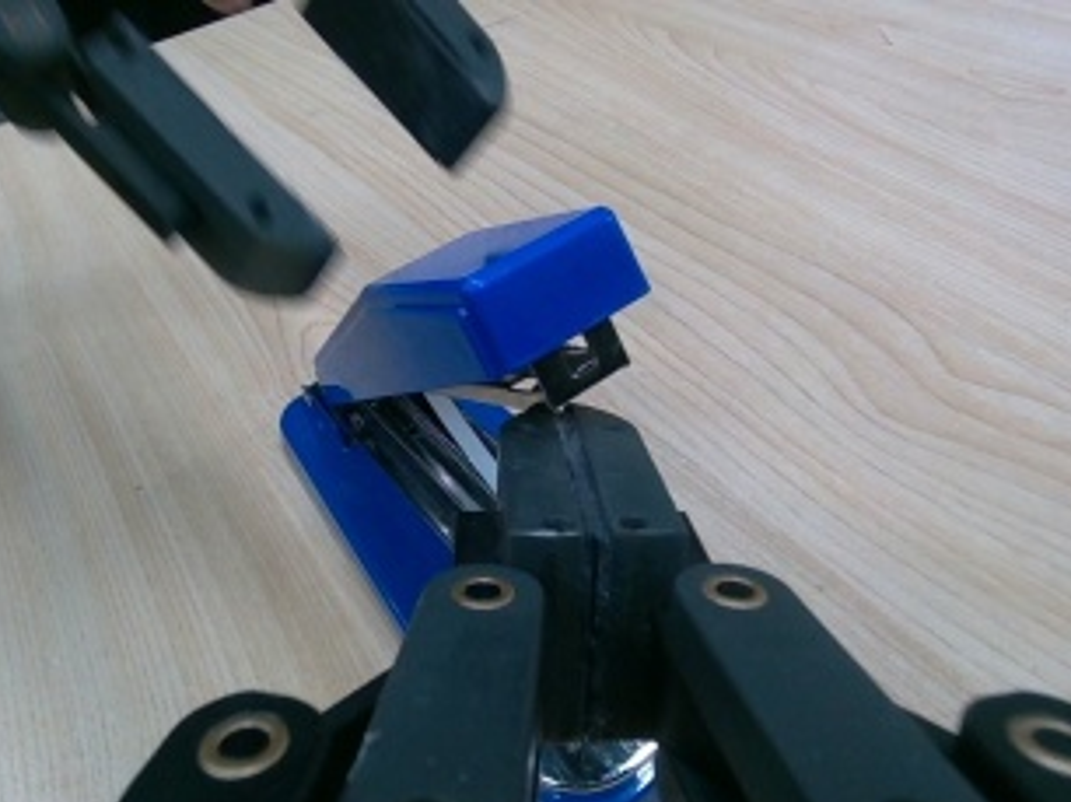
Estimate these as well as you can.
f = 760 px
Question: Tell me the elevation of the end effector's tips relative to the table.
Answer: 6.6 centimeters.

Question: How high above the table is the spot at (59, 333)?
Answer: 0.0 centimeters.

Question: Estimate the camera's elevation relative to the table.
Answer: 15.3 centimeters.

